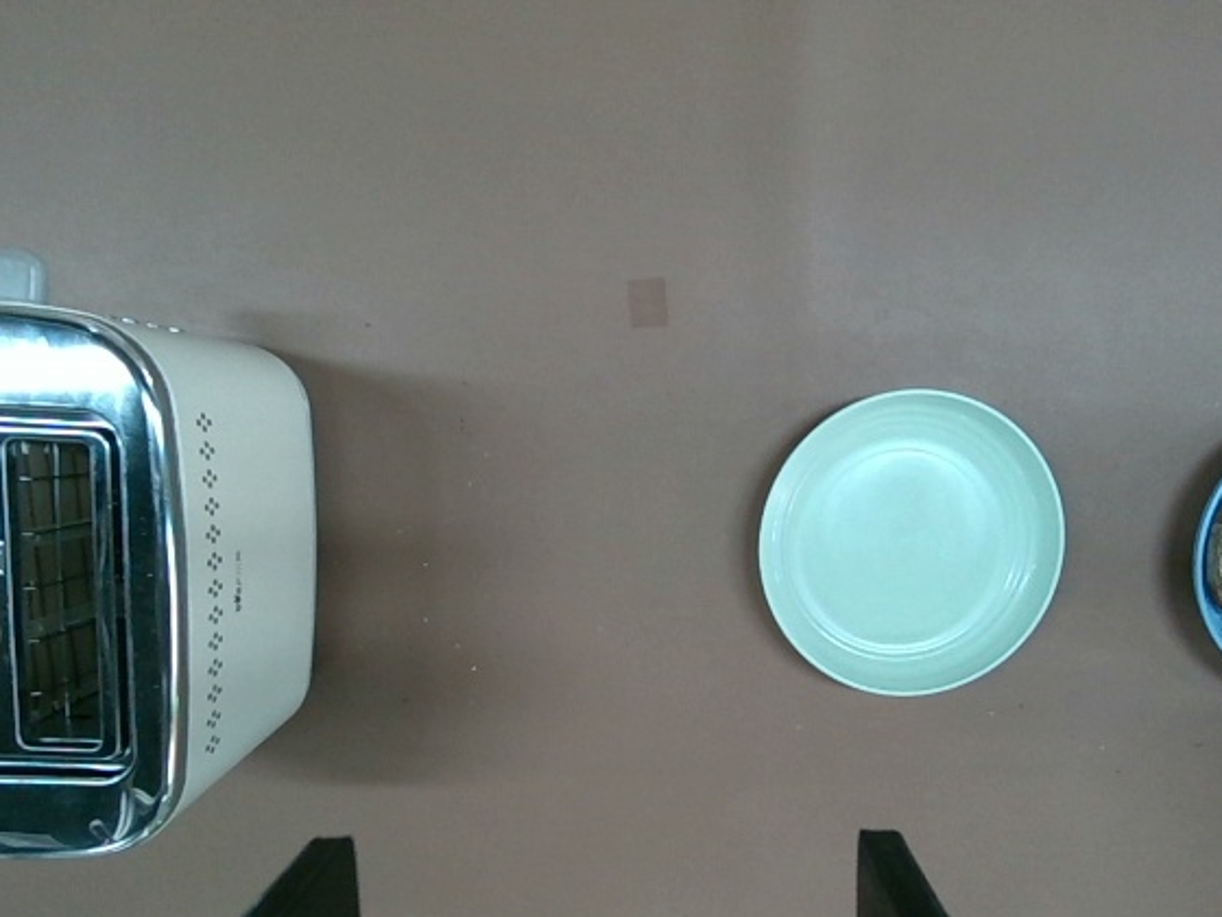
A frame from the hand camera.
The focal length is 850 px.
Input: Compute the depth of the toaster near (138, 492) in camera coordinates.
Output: 36.2 cm.
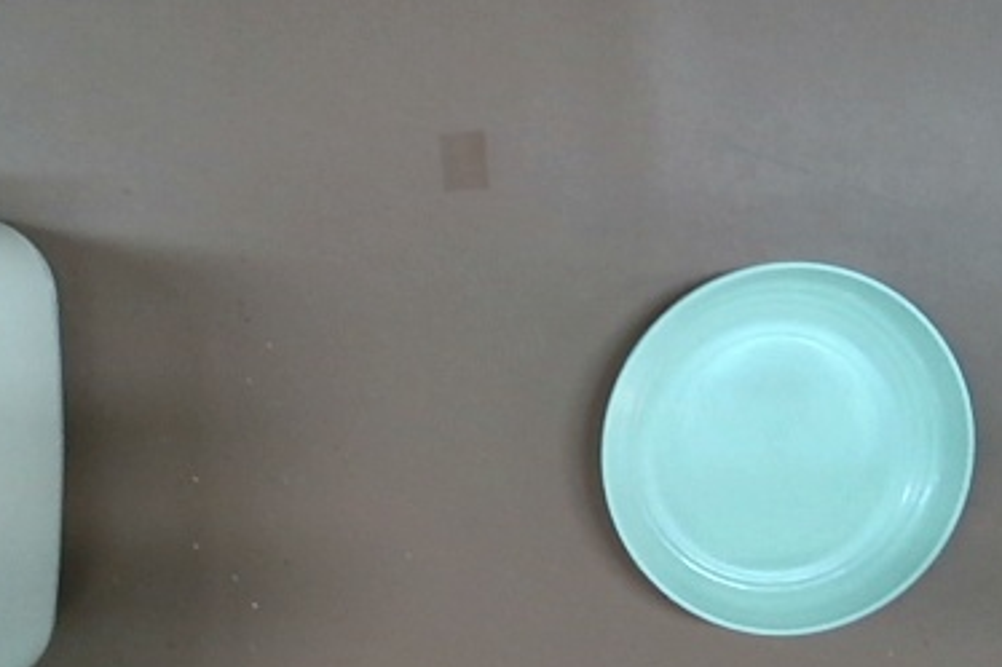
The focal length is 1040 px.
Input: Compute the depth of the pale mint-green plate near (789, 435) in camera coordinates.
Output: 55.9 cm.
